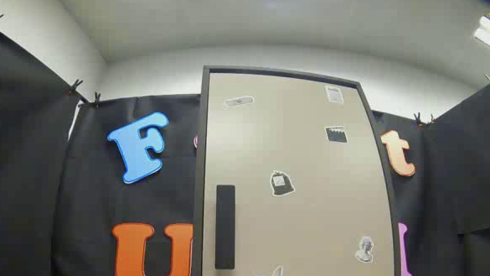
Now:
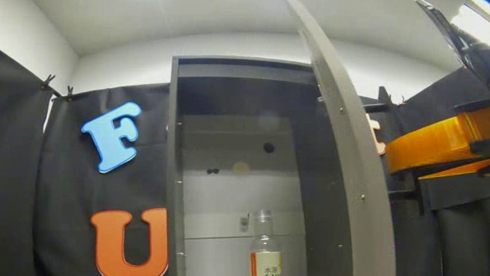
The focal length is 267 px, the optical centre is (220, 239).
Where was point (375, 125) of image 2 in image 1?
[404, 145]
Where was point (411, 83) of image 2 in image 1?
[440, 101]
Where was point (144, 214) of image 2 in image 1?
[167, 228]
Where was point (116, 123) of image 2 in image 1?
[143, 133]
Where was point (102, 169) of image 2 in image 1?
[127, 179]
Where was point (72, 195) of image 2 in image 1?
[95, 205]
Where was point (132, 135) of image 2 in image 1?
[159, 146]
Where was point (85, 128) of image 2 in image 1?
[111, 137]
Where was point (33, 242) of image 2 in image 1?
[51, 249]
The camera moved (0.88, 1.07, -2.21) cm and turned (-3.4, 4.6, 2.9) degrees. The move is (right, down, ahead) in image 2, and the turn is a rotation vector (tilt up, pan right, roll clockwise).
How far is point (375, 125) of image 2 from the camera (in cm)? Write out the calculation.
Match in image 1: (404, 145)
Lens distortion: too large to triangulate
Depth ≈ 103.0 cm
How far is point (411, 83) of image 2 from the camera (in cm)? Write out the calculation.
Match in image 1: (440, 101)
Lens distortion: too large to triangulate
Depth ≈ 118.9 cm
